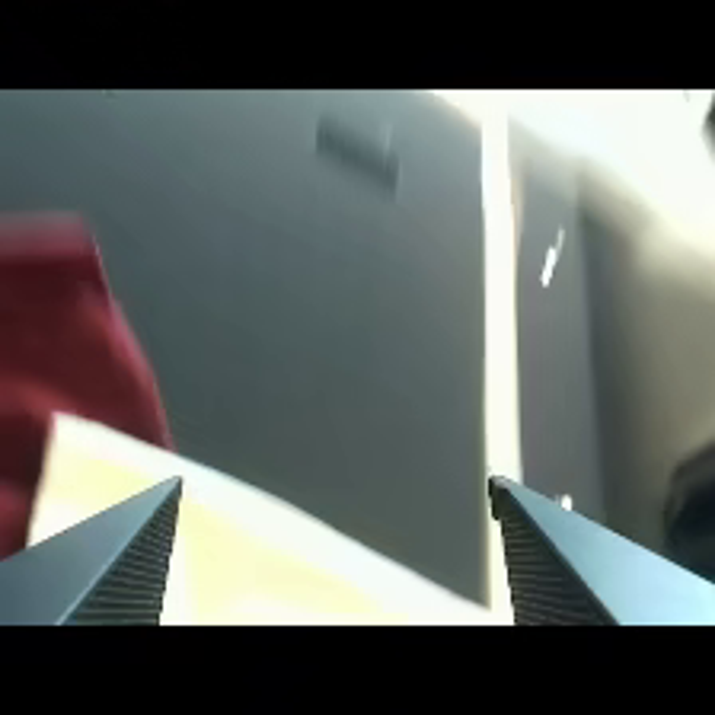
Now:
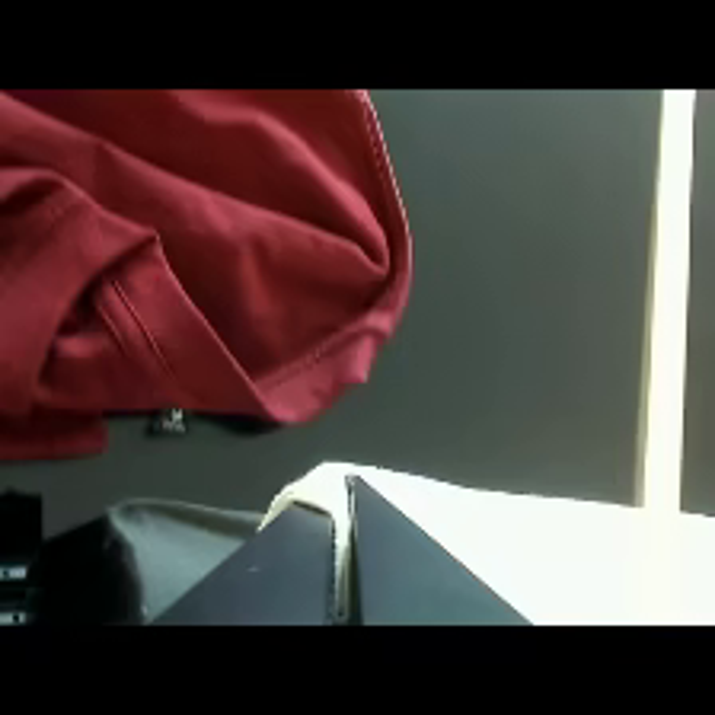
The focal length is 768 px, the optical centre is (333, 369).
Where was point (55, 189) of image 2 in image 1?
out of view
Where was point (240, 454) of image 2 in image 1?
out of view
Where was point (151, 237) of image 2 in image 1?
out of view
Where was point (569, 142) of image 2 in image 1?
[337, 396]
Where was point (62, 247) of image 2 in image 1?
out of view
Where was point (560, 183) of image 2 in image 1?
[329, 435]
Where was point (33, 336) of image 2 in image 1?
out of view
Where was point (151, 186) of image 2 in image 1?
out of view
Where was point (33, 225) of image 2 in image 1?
out of view
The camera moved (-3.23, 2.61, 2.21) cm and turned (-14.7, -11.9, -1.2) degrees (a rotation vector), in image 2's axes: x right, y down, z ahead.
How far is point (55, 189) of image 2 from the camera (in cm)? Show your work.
Match in image 1: out of view, so can't triangulate
Estimated depth ≈ 30.3 cm
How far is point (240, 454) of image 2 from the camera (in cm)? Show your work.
Match in image 1: out of view, so can't triangulate
Estimated depth ≈ 33.0 cm
